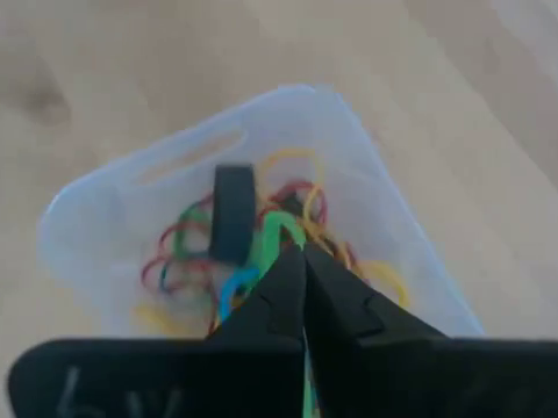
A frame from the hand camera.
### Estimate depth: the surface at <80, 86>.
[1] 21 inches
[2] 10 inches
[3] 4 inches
2

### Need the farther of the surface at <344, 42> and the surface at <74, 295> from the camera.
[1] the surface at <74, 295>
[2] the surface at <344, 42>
2

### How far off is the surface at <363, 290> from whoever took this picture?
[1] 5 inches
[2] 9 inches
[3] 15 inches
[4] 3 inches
4

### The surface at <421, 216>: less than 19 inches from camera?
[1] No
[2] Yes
2

